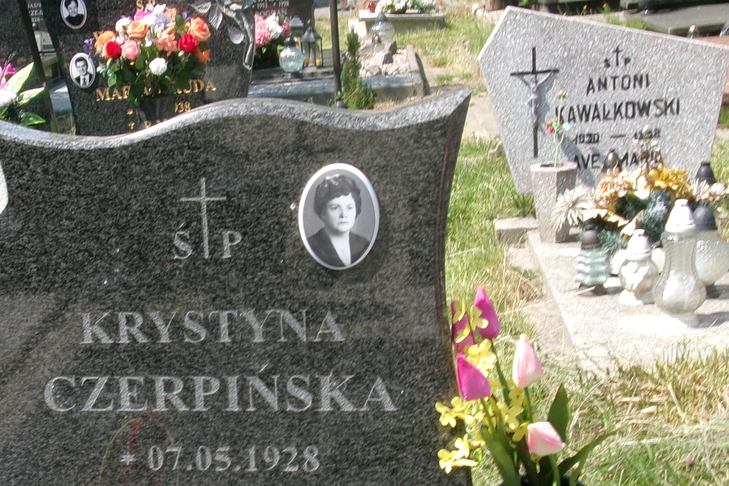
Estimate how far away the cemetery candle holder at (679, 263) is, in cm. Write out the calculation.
Edge pixels: (687, 202), (670, 315)
Actual size ≈ 29.4 cm
Size in pixels = √((687 - 670)² + (315 - 202)²) = 114 px
Focal length ≈ 1280 px
Distance from the camera = focal length × actual size / size in pixels = 1280 × 29.4 / 114 = 330.1 cm
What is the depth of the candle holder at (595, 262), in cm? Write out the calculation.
Edge pixels: (593, 224), (589, 288)
Actual size ≈ 18.0 cm
Size in pixels = √((593 - 589)² + (288 - 224)²) = 64 px
Distance from the camera = focal length × actual size / size in pixels = 1280 × 18.0 / 64 = 360.0 cm
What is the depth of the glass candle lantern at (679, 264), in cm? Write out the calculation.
Edge pixels: (687, 200), (670, 315)
Actual size ≈ 29.7 cm
Size in pixels = √((687 - 670)² + (315 - 200)²) = 116 px
Distance from the camera = focal length × actual size / size in pixels = 1280 × 29.7 / 116 = 327.7 cm
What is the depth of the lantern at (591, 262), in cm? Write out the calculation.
Edge pixels: (593, 225), (591, 288)
Actual size ≈ 18.0 cm
Size in pixels = √((593 - 591)² + (288 - 225)²) = 63 px
Distance from the camera = focal length × actual size / size in pixels = 1280 × 18.0 / 63 = 365.7 cm
